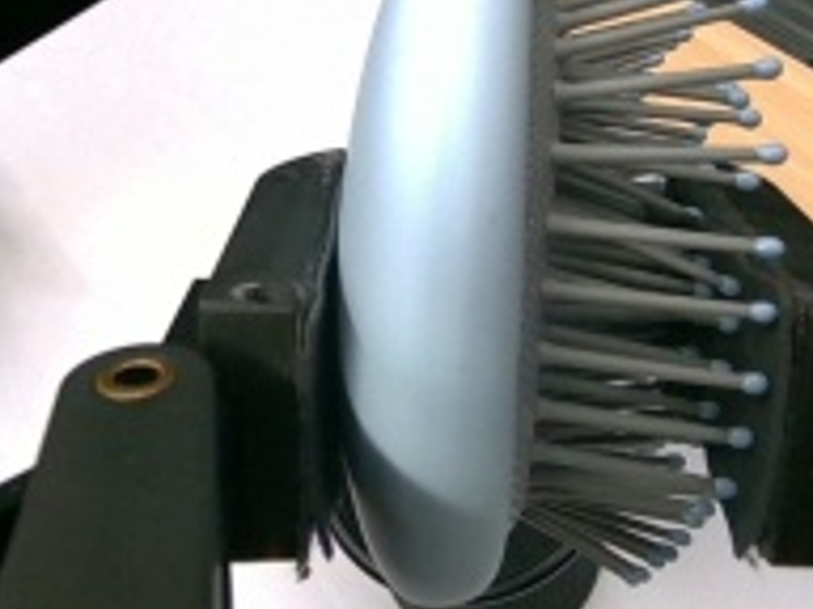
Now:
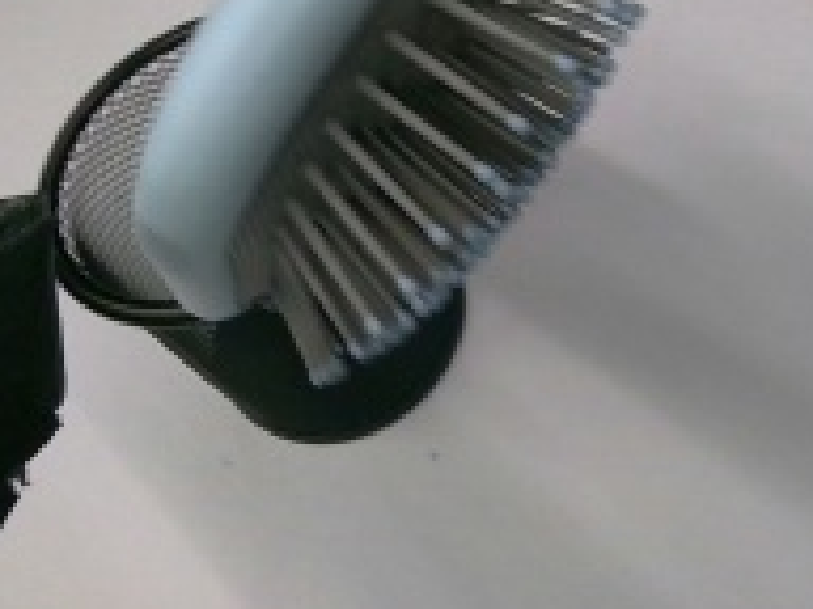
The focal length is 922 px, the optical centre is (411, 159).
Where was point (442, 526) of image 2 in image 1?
out of view
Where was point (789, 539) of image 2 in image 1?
out of view
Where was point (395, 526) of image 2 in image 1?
out of view
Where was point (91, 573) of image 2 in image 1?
out of view
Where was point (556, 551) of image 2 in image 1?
out of view
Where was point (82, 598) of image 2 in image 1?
out of view
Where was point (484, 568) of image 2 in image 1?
out of view
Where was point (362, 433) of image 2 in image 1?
out of view
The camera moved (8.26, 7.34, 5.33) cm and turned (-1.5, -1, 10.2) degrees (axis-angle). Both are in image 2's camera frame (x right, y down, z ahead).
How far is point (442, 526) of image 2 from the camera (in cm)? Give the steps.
Same point in image 1: out of view, so can't triangulate
Estimated depth ~ 25.1 cm
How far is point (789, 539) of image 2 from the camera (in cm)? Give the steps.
Same point in image 1: out of view, so can't triangulate
Estimated depth ~ 22.5 cm
